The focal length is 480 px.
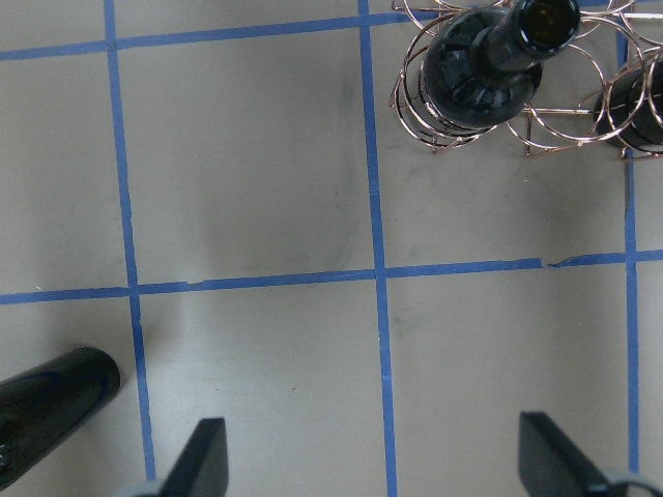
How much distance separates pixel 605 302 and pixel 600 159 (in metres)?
0.14

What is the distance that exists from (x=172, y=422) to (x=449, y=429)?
0.28m

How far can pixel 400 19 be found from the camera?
445mm

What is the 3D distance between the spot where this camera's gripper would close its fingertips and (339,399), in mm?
329

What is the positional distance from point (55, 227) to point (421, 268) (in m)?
0.36

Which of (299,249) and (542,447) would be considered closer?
(542,447)

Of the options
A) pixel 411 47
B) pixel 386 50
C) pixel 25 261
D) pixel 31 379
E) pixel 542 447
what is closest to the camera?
pixel 542 447

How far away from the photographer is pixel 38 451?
1.156ft

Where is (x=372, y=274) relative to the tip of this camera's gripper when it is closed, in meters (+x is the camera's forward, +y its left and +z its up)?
(0.305, -0.023, 0.031)

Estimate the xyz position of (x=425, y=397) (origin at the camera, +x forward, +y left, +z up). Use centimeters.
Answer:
(47.2, -8.6, -14.9)

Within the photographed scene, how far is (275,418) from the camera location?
0.48 metres

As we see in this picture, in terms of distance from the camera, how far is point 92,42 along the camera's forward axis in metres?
0.46

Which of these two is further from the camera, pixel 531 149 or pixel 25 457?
pixel 531 149

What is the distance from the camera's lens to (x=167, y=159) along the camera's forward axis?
46.4cm

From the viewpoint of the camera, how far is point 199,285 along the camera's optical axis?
47.2 centimetres

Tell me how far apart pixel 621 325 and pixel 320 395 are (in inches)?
11.75

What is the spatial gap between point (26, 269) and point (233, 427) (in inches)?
10.29

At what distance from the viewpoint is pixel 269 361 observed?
475 mm

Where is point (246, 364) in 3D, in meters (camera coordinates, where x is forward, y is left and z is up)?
(0.477, 0.091, -0.119)

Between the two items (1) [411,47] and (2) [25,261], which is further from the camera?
(2) [25,261]

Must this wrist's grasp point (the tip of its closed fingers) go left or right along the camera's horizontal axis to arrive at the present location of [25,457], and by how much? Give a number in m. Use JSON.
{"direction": "left", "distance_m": 0.233}

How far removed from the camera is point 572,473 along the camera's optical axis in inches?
4.45

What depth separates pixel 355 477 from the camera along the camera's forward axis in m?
0.48

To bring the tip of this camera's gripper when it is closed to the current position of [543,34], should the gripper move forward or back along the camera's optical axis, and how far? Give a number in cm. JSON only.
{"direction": "forward", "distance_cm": 4.1}

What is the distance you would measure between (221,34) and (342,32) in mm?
115

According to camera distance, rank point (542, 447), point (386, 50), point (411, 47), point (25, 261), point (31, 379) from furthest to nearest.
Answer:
point (25, 261), point (386, 50), point (31, 379), point (411, 47), point (542, 447)

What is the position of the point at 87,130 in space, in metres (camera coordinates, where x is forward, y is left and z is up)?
(0.465, 0.244, 0.112)
